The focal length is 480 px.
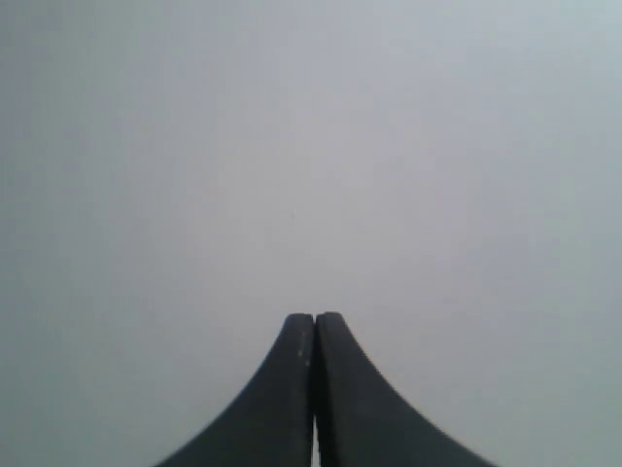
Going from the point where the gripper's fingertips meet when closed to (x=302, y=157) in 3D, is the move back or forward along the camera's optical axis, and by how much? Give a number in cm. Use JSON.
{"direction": "forward", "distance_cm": 43.4}

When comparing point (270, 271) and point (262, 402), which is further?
point (270, 271)

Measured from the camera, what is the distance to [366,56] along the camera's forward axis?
1.809 feet

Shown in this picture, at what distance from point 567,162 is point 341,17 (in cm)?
30.3

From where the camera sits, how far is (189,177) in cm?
55.7

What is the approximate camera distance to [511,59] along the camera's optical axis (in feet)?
1.792

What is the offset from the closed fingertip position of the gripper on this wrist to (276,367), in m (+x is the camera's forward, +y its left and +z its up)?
(-0.026, 0.008, 0.004)

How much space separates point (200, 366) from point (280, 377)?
50.3cm

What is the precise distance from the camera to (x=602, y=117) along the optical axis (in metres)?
0.543

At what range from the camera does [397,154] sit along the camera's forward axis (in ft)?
1.807

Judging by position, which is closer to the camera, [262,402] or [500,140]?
[262,402]

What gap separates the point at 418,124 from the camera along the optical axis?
550 mm

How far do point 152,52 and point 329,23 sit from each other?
0.207 meters

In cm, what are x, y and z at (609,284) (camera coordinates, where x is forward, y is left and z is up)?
(54.4, -33.8, -7.8)

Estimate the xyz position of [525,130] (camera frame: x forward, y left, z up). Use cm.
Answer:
(54.6, -24.4, 9.5)

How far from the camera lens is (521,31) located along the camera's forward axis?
545mm

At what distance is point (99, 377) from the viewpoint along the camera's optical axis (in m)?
0.560

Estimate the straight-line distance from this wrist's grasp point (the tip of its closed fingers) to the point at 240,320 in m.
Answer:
0.452

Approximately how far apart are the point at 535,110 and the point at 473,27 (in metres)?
0.116

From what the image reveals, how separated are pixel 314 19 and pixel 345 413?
21.26 inches

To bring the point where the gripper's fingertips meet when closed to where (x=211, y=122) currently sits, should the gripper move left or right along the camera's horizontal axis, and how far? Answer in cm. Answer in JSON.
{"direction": "left", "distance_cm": 11.5}

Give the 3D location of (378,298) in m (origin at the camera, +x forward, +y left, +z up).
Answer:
(0.552, -0.080, -0.096)

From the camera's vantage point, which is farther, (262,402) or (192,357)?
(192,357)

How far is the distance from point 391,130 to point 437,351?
0.847ft

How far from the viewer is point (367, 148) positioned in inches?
21.72
